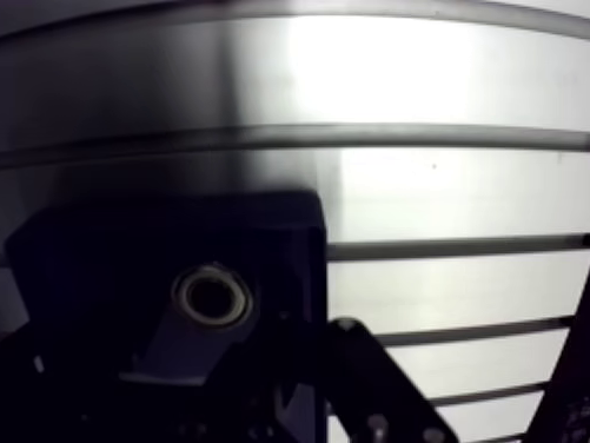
Operator: Looking at this photo, what's the depth of the point at (362, 244)?
Robot: 19.2 centimetres or so.
Operator: Judge whether the point at (146, 28) lies more than 36 centimetres away from the camera. Yes or no?
Robot: no
Operator: distance from the point at (362, 244) to the point at (340, 27)?
Robot: That's roughly 9.0 centimetres.
Operator: Depth-wise, which is further back, the point at (287, 262) or the point at (496, 34)?
Robot: The point at (287, 262), it's more distant.
